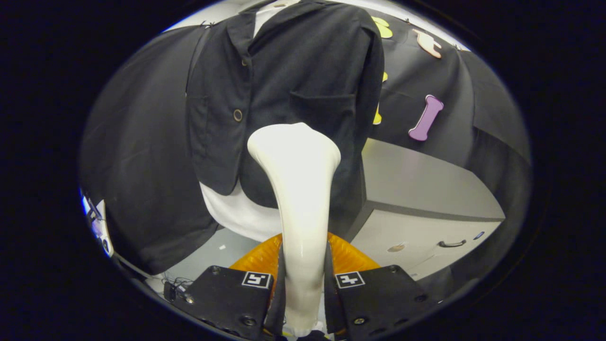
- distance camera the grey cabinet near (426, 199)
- 0.171 meters
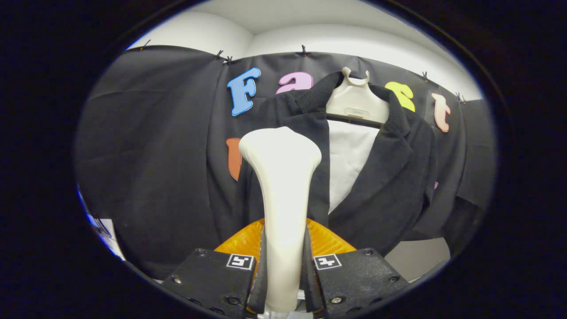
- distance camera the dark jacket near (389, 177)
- 0.174 meters
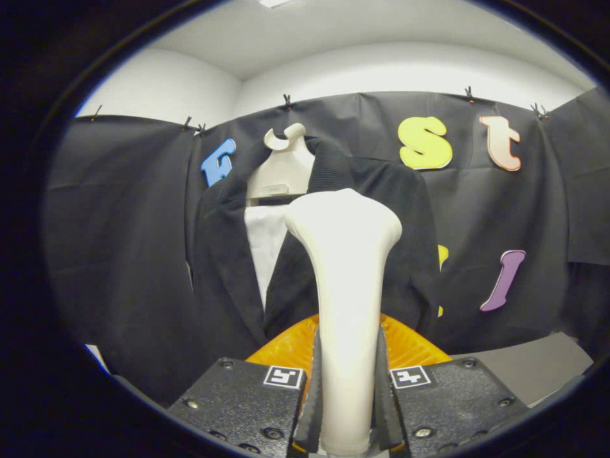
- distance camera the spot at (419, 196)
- 0.224 meters
